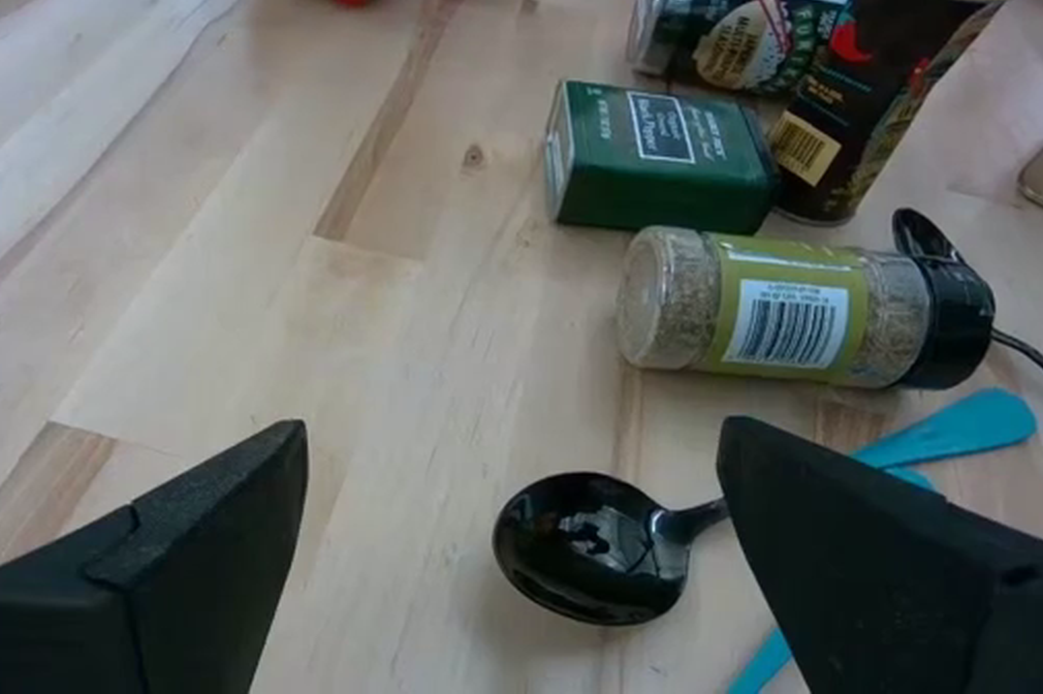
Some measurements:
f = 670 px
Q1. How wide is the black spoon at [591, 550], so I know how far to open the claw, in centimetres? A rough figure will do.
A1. 4 cm wide.

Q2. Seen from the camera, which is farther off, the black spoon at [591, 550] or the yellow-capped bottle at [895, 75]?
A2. The yellow-capped bottle is the farther one.

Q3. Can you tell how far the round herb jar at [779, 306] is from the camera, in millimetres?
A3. It's 194 mm away.

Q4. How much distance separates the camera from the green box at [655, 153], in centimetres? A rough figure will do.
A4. Roughly 25 cm.

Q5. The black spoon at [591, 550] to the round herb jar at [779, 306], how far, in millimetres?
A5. It comes to 93 mm.

